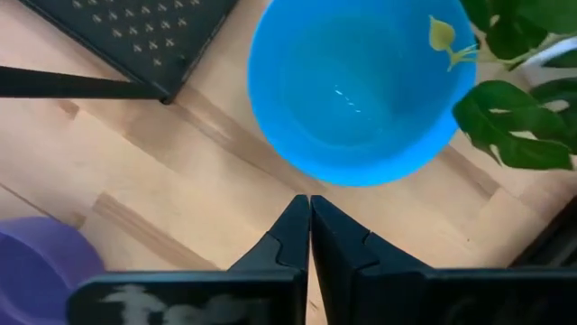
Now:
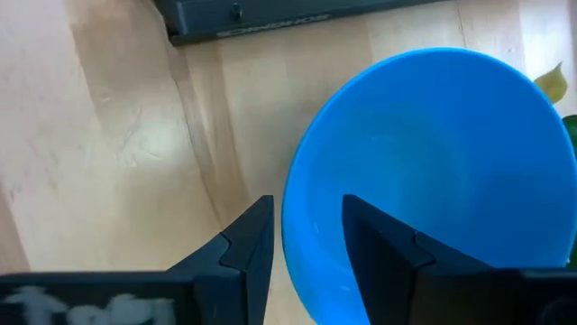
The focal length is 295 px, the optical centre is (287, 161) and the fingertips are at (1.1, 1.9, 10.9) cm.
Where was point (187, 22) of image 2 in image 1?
[165, 88]
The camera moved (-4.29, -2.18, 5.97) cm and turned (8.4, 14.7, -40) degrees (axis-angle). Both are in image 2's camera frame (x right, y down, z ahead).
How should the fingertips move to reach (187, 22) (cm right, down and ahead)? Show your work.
Same point in image 1: (165, 88)
Lens distortion: small
Corrected for the turn = (165, 88) rotated by (-8.4, -14.7, 40) degrees = (150, 32)
Disparity in x = 150 − 187 = -37 px
Pixels from centre = 150 − 287 = -137 px
Depth = (focal length × move right − pixels from centre × move ahead) ÷ disparity = (295 × (-4.29) − (-137) × 5.97) ÷ (-37) = (-1265.55 − (-817.89)) ÷ (-37) = -447.66 ÷ (-37) = 12.1 cm
Right of the camera = (x − centre x) × depth ÷ focal length = (187 − 287) × 12.1 ÷ 295 = -4.1 cm
Down from the camera = (y − centre y) × depth ÷ focal length = (22 − 161) × 12.1 ÷ 295 = -5.7 cm
From the fingertips = (right, down, depth) − fingertips = (-4.1, -5.7, 12.1) − (1.1, 1.9, 10.9) = (-5.2, -7.6, 1.2) cm
Between the fingers? no
